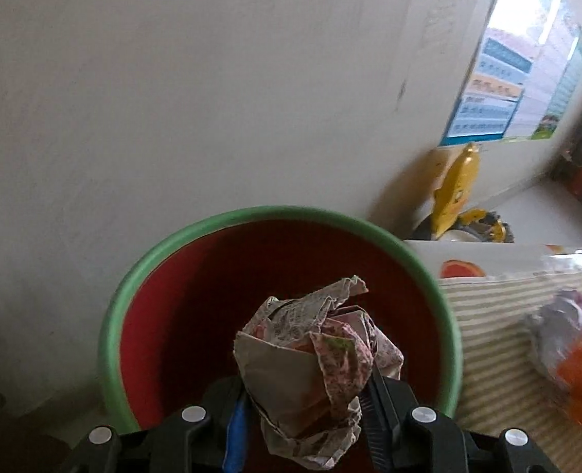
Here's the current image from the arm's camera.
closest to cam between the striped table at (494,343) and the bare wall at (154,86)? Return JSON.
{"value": "striped table"}
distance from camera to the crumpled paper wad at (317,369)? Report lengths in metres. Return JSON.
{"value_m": 0.086}
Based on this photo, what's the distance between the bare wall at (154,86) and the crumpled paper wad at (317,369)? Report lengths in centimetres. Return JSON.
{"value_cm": 29.7}
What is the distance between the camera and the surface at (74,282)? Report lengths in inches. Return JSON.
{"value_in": 13.6}
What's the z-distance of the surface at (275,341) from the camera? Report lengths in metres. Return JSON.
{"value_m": 0.097}
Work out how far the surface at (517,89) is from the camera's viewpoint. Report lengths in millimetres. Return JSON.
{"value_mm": 656}
